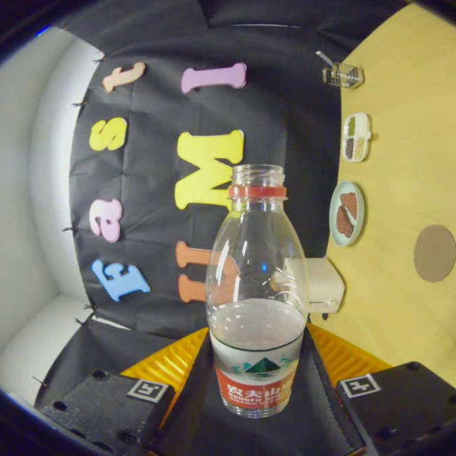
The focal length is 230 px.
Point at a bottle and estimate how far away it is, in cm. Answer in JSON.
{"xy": [256, 292], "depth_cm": 10.5}
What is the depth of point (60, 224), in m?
1.101
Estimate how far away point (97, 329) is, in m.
0.991
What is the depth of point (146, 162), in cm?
87.2
